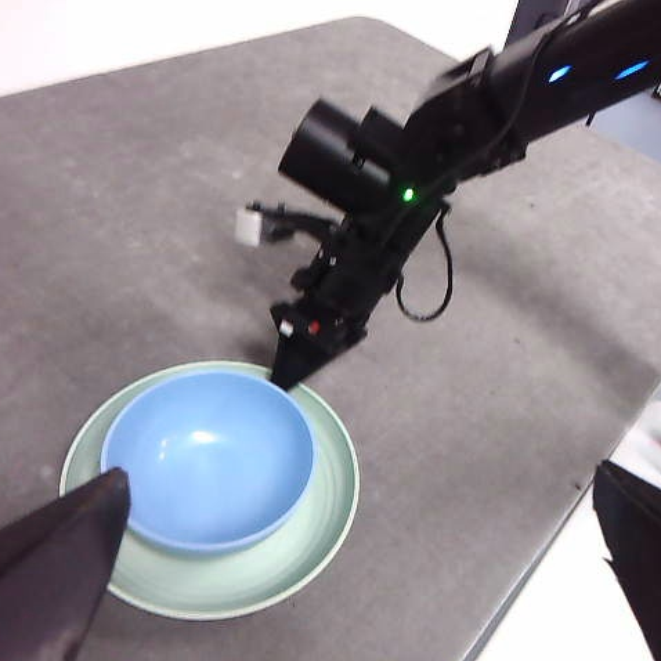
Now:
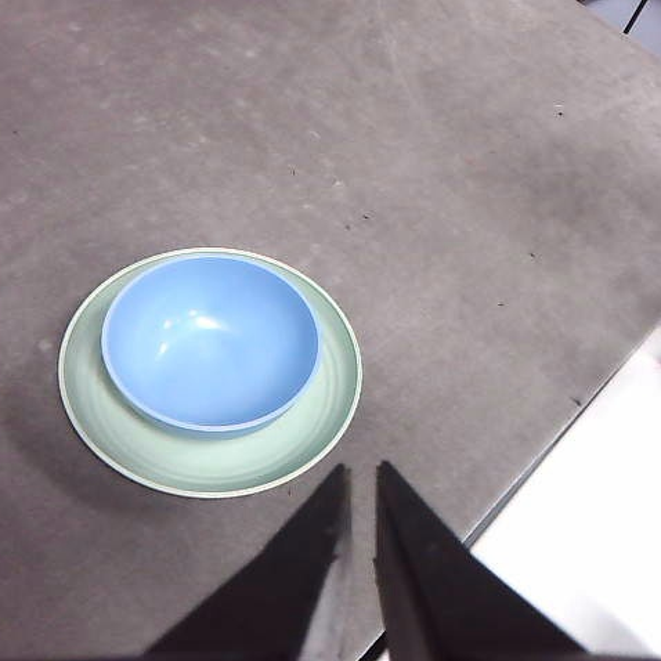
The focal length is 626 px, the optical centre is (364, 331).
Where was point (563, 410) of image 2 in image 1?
[563, 495]
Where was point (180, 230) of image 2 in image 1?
[175, 346]
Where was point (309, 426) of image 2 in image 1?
[309, 534]
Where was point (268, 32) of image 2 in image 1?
[252, 153]
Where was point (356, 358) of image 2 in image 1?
[352, 459]
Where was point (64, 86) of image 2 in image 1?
[62, 219]
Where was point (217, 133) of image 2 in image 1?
[208, 250]
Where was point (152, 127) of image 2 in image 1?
[147, 250]
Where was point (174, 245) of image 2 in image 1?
[171, 361]
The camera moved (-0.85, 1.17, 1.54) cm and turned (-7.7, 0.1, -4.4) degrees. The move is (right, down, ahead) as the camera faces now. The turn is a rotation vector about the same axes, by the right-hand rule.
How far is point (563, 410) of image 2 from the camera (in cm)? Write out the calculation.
In image 1: (563, 495)
Lens distortion: small
Without the rotation = (563, 495) rotated by (7.7, -0.1, 4.4) degrees = (547, 422)
Shift in x = 547 - 563 = -16 px
Pixels from centre = 547 - 364 = 183 px
Depth = (focal length * move right - pixels from centre * move ahead) / shift = (626 * (-0.85) - 183 * 1.54) / (-16) = (-532.1 - 281.82) / (-16) = -813.92 / (-16) = 50.9 cm
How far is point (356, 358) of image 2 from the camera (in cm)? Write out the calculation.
In image 1: (352, 459)
Lens distortion: small
Without the rotation = (352, 459) rotated by (7.7, -0.1, 4.4) degrees = (345, 372)
Shift in y = 372 - 358 = 14 px
Pixels from centre = 372 - 331 = 41 px
Depth = (focal length * move down - pixels from centre * move ahead) / shift = (626 * 1.17 - 41 * 1.54) / 14 = (732.42 - 63.14) / 14 = 669.28 / 14 = 47.8 cm
